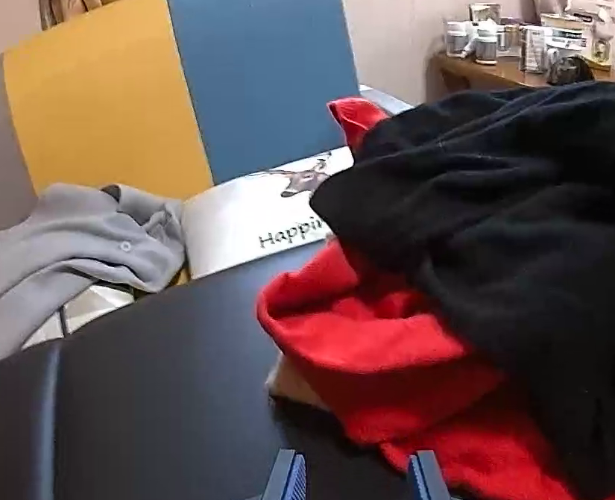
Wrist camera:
The point at column 540, row 183 sits 289 mm from the camera.
The point at column 260, row 304 and the point at column 308, row 416 are 98 mm apart.
Measured point to point, the point at column 540, row 183 and the point at column 373, row 357 are 168 mm apart.
From where the picture was taken, the point at column 314, row 308 is about 354 mm away.
Between the point at column 373, row 357 and the point at column 308, row 416, the one more in the foreground is the point at column 373, row 357.
The point at column 217, row 482 is at a depth of 312 mm.
Relative to the camera, the point at column 260, row 304 sits at a depth of 340 mm.
